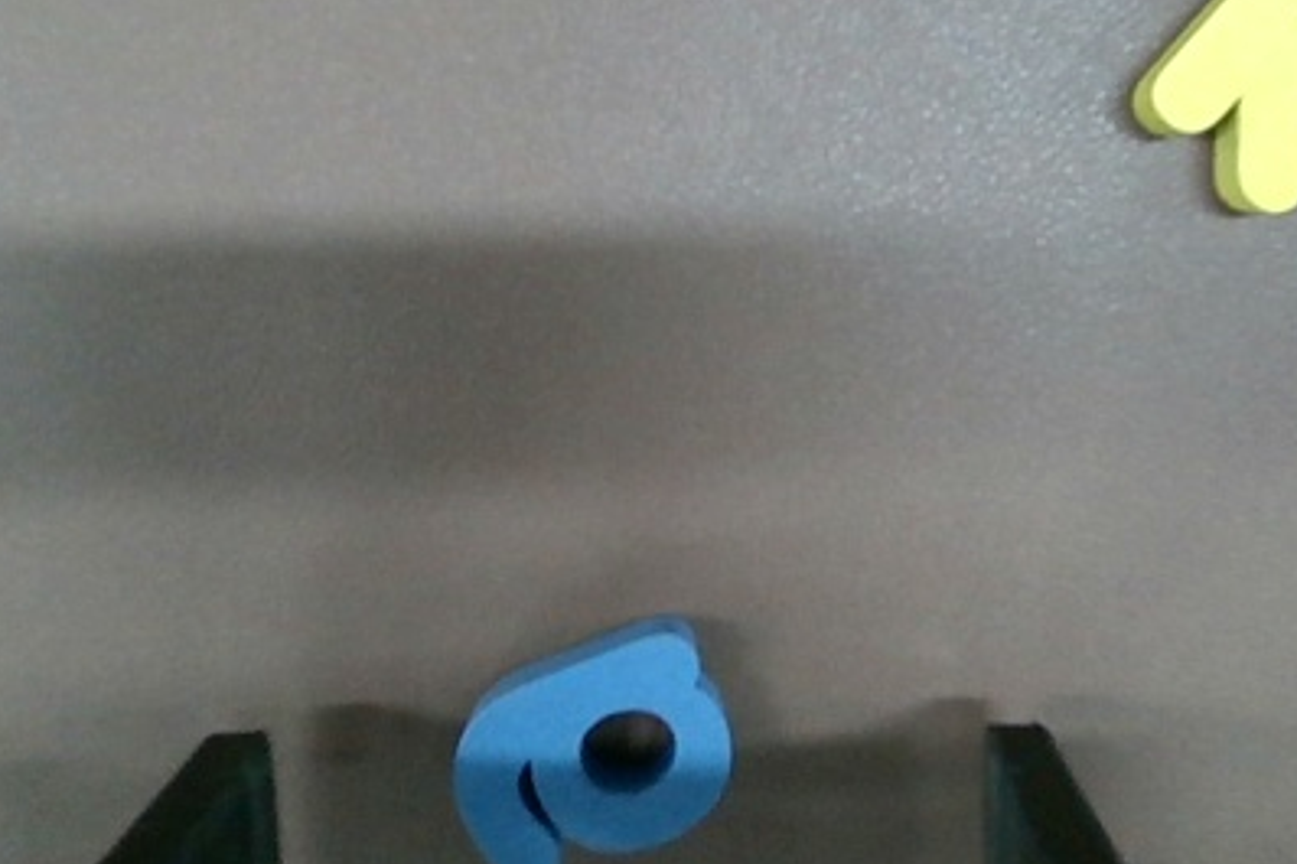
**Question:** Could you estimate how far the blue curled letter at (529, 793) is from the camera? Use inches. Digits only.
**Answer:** 5.7

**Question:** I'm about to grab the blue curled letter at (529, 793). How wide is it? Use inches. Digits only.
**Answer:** 1.3

